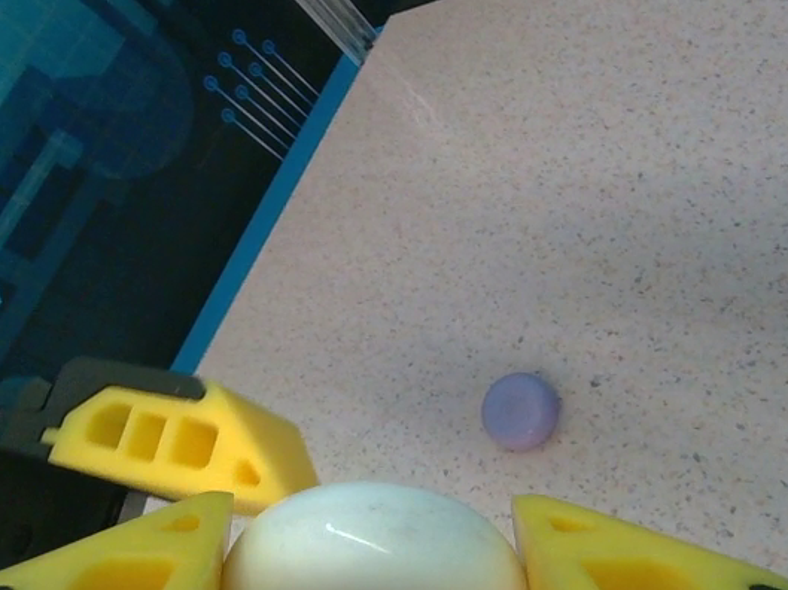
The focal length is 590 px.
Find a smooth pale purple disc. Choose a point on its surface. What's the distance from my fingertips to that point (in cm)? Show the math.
Where the fingertips would meet: at (377, 526), depth ~ 9.3 cm
Smooth pale purple disc: at (520, 404), depth ~ 36.1 cm
Forward = object depth - fingertip depth = 36.1 - 9.3 = 26.8 cm
Right of the fingertips ~ 9.3 cm
Down from the fingertips ~ 2.4 cm
Total distance = sqrt(forward**2 + right**2 + down**2) = sqrt(26.8**2 + 9.3**2 + 2.4**2) = 28.5 cm
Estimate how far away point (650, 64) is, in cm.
44.7
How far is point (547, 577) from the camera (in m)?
0.071
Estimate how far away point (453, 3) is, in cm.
68.8
